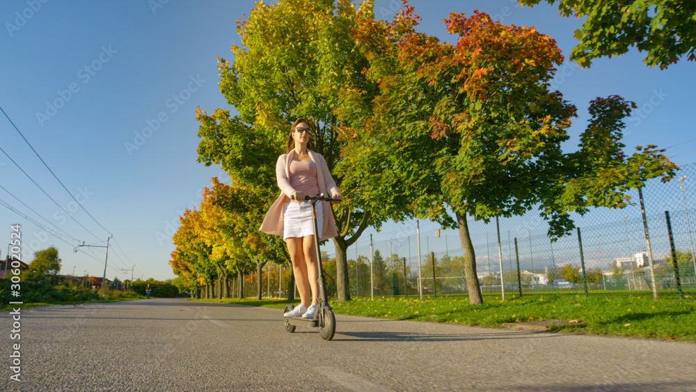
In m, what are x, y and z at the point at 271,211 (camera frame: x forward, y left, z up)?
(4.69, 0.94, -0.19)

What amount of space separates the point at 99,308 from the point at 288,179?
496 inches

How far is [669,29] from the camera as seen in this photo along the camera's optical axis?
5.63 metres

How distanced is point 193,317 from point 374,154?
6.35 metres

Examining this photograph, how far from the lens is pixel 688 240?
945 centimetres

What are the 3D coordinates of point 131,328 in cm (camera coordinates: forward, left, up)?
(562, 317, -193)

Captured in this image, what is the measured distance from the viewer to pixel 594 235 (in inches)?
414

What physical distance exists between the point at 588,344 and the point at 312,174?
11.0ft

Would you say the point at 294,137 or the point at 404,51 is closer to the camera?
the point at 294,137

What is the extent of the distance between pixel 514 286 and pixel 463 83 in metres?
7.80

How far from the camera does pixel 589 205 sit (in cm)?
870

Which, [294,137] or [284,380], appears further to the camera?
[294,137]

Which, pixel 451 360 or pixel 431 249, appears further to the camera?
pixel 431 249

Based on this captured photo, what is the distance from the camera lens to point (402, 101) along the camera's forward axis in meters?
10.4

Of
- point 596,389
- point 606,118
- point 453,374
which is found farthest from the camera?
point 606,118

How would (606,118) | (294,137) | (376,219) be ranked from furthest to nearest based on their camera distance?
(376,219)
(606,118)
(294,137)

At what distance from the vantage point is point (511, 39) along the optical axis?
347 inches

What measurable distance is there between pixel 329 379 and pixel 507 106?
8.37m

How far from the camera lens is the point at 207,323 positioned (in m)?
6.57

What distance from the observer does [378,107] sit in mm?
10836

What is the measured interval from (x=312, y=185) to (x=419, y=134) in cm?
565

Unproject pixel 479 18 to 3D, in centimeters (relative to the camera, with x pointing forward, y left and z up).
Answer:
(927, -318, 428)

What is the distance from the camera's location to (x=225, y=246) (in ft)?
96.3
